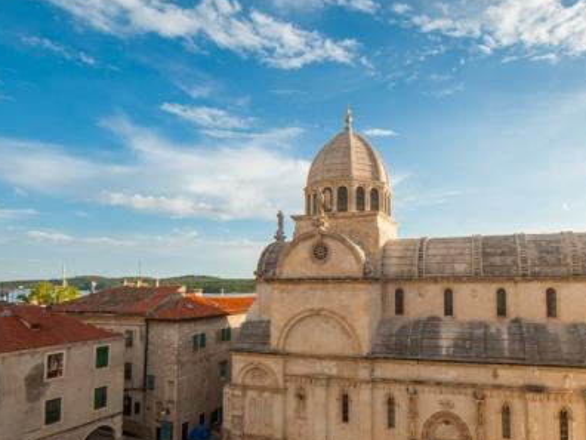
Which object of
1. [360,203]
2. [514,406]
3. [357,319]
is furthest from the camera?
[360,203]

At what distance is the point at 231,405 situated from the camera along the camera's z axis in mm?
27349

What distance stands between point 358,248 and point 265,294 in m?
8.91

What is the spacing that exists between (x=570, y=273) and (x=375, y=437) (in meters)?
14.8

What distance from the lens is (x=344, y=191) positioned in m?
30.8

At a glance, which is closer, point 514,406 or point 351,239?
point 514,406

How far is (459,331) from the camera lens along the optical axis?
23.9 m

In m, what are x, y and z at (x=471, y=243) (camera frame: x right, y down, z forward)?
(11.63, 1.57, 26.54)

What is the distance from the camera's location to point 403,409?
23.0 m

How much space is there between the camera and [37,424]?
22579 mm

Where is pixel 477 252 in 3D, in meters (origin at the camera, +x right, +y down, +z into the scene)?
(11.73, 2.09, 25.83)

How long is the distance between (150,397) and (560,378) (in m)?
27.3

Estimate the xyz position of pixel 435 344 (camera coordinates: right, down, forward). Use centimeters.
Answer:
(833, 726, 2360)

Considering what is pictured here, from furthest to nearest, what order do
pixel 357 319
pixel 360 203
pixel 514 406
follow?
pixel 360 203 → pixel 357 319 → pixel 514 406

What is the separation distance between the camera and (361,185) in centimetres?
3072

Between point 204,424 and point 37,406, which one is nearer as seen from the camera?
point 37,406

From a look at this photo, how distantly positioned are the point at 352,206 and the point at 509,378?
49.1 ft

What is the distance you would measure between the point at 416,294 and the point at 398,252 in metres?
3.17

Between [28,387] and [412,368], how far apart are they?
1995 centimetres

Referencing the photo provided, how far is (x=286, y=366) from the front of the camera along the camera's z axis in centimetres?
2644

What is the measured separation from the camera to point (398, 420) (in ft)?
75.7

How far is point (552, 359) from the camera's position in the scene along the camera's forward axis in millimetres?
20741

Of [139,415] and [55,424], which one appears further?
[139,415]
